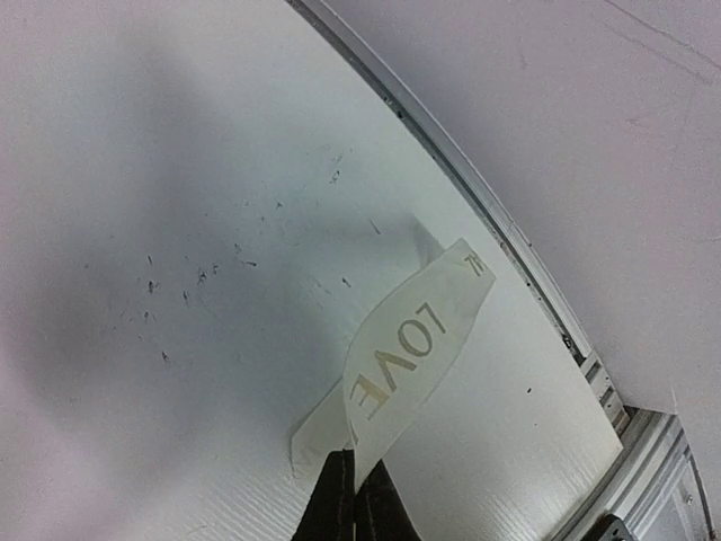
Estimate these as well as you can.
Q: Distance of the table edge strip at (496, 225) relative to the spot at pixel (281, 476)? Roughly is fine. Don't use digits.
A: One hundred seventy-nine millimetres
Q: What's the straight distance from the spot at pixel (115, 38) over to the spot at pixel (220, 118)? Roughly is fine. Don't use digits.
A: Ninety-one millimetres
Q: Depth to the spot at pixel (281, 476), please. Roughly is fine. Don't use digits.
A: One hundred seventy-four millimetres
